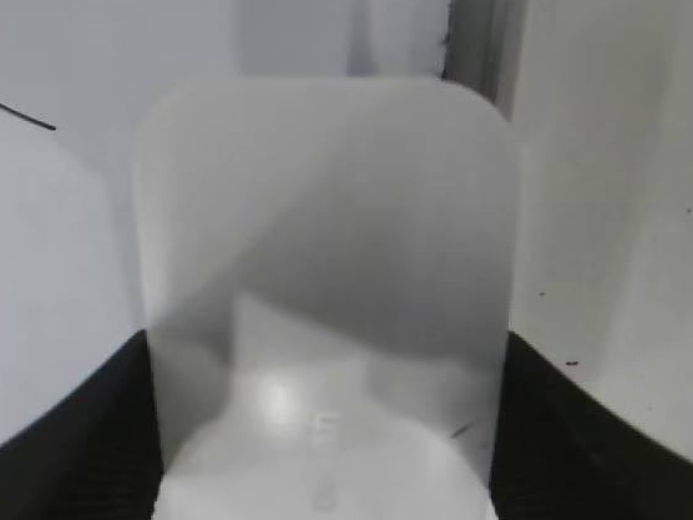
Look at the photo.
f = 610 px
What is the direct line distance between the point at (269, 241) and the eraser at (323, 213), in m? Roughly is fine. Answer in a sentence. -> Measured in 3D, the distance from the point at (269, 241) to the eraser at (323, 213) is 0.01 m.
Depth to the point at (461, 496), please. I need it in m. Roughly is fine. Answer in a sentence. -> In camera coordinates, the point at (461, 496) has a depth of 0.12 m.
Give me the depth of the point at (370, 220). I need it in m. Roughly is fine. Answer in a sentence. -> The point at (370, 220) has a depth from the camera of 0.10 m.
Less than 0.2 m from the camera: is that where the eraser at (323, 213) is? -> Yes
